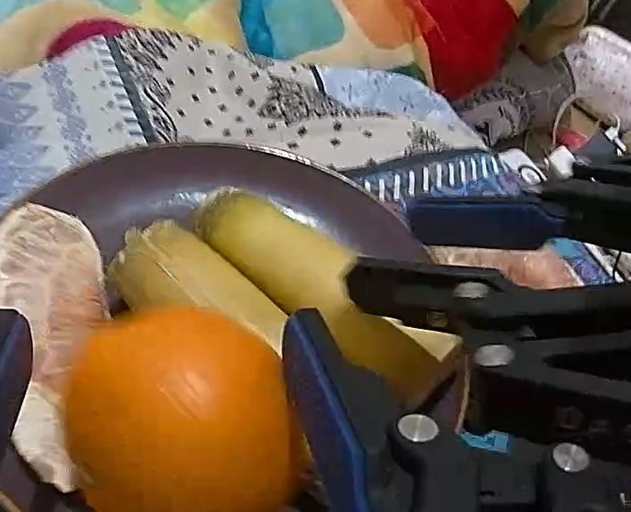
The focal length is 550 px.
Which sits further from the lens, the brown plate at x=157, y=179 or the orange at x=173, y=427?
brown plate

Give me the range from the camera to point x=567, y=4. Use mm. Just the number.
642

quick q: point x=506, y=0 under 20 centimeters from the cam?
No.

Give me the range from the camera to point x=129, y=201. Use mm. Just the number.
233

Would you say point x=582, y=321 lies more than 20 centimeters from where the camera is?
No.

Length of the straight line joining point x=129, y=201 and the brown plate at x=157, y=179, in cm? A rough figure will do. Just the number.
2

